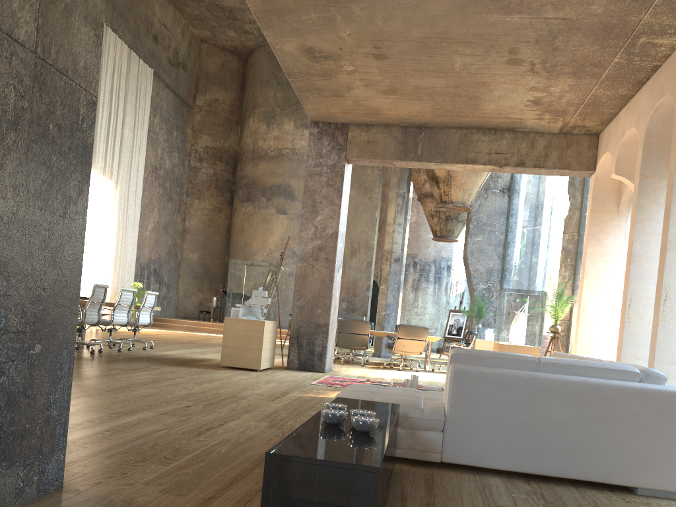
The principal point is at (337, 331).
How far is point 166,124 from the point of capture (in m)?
21.2

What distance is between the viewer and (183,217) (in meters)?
23.5

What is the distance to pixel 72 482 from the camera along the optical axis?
8.26 feet

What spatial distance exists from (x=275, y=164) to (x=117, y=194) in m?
6.88

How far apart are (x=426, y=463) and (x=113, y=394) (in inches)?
113

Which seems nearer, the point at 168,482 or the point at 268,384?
the point at 168,482

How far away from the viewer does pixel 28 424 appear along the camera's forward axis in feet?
7.17

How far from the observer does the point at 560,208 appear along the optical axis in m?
16.1

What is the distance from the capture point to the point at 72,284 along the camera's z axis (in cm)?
237

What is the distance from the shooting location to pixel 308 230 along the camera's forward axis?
8.99m

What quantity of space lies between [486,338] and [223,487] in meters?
24.0

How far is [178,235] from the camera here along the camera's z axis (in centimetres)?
2319

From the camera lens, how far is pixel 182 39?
71.7ft

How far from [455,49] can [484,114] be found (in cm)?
192

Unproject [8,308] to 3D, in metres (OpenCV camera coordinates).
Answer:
(-1.15, -0.08, 2.02)

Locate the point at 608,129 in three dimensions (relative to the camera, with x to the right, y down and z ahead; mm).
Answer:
(3692, -2755, 7904)

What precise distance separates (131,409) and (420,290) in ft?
60.3

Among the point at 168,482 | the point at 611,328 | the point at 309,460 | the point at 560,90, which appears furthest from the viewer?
the point at 611,328

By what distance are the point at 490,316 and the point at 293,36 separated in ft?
32.8

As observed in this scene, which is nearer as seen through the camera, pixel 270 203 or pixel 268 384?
pixel 268 384

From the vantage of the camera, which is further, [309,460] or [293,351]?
[293,351]

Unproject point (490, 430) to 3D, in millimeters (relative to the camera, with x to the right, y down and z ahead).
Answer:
(883, 574, 3368)

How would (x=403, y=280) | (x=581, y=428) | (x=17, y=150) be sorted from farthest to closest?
(x=403, y=280) > (x=581, y=428) > (x=17, y=150)
